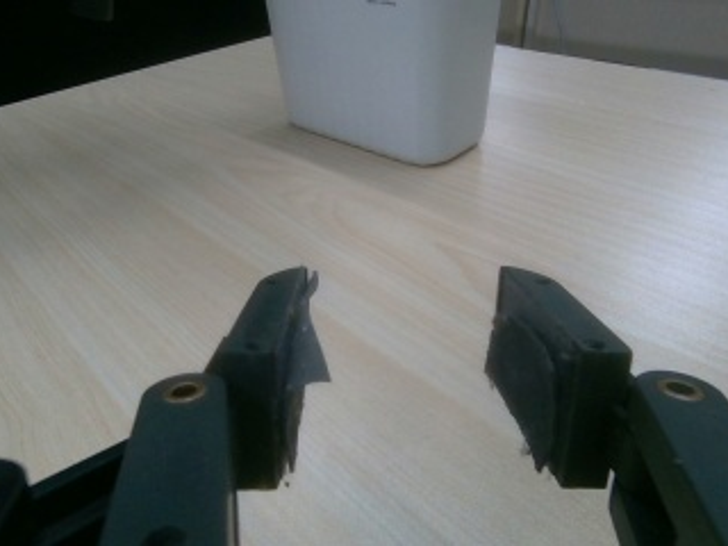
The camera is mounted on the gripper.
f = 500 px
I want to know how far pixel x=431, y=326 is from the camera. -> The camera is separated from pixel x=431, y=326 by 19.7 centimeters.
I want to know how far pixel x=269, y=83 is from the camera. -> The camera is separated from pixel x=269, y=83 by 45.5 centimeters.
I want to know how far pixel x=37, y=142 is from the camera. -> The camera is separated from pixel x=37, y=142 by 37.0 centimeters.
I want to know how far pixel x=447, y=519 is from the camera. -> The camera is separated from pixel x=447, y=519 by 13.7 centimeters.
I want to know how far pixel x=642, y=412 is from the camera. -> The camera is separated from pixel x=642, y=412 by 6.7 centimeters.
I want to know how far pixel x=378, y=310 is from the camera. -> The camera is separated from pixel x=378, y=310 by 20.6 centimeters.
